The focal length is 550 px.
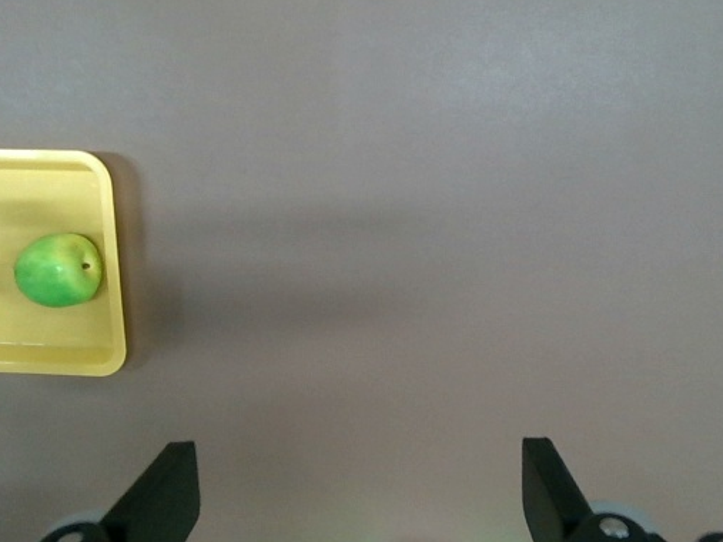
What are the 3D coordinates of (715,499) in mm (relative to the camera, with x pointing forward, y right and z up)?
(650, 431, -279)

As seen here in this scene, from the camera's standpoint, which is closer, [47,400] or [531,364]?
[531,364]

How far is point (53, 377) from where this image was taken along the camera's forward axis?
0.72 meters

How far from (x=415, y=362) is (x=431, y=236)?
6.06 inches

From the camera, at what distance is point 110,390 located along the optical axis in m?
0.72

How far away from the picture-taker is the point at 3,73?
2.073 feet

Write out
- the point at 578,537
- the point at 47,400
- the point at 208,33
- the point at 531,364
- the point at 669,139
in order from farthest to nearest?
the point at 47,400 > the point at 531,364 > the point at 208,33 > the point at 669,139 > the point at 578,537

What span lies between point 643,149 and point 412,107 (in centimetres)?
25.0

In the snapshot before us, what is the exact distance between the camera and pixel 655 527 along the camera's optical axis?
669 mm

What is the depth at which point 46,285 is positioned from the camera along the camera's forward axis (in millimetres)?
605

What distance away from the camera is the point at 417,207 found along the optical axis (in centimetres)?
60.9

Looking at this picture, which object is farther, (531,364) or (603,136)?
(531,364)

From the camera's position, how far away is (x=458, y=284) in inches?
24.61

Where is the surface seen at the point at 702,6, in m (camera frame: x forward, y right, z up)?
(0.519, 0.342, 0.266)

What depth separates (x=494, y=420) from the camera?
0.66 m

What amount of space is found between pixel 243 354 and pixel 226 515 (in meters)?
0.23

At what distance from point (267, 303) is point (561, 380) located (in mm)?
357

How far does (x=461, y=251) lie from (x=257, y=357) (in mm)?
276

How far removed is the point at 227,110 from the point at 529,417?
497mm

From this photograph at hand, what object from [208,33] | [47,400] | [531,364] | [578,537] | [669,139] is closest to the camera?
[578,537]

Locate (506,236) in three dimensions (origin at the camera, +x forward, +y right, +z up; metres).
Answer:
(0.604, 0.162, 0.039)

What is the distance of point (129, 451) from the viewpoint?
2.427 ft
